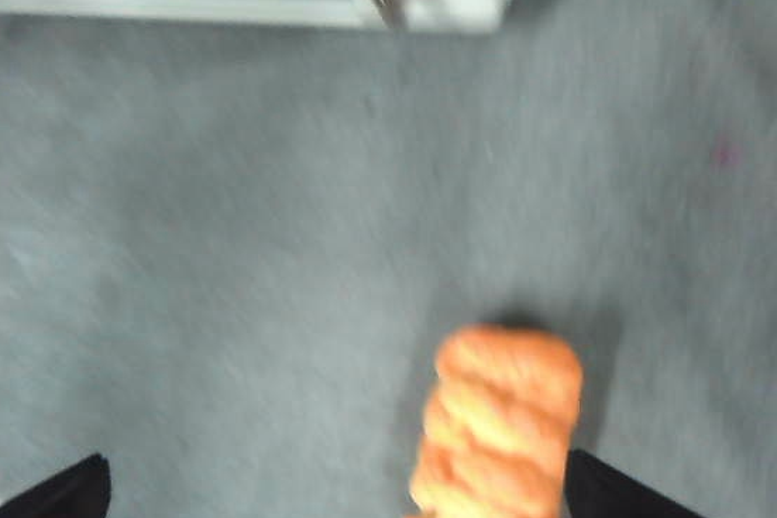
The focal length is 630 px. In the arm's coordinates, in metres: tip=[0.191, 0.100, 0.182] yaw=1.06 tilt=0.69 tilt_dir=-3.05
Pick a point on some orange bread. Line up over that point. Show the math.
Orange bread: pixel (494, 467)
Spot straight below the gripper: (480, 458)
Error right in the picture ≈ 0.006 m
Error up in the picture ≈ -0.004 m
Picture right, in the arm's axes = (cos(yaw), sin(yaw)) = (cos(1.06), sin(1.06)) = (0.489, 0.872)
Picture up, in the arm's axes = (-sin(yaw), cos(yaw)) = (-0.872, 0.489)
Move = error right × picture right + error up × picture up = 0.006 × (0.489, 0.872) + (-0.004) × (-0.872, 0.489) = (0.006, 0.003) m
Goal = tip + move = (0.191, 0.100) + (0.006, 0.003) = (0.197, 0.103) m
Length of the move = √(0.006² + 0.003²) = 0.007 m
Already lined up (within 0.02 m)? 0.007 < 0.02, so yes
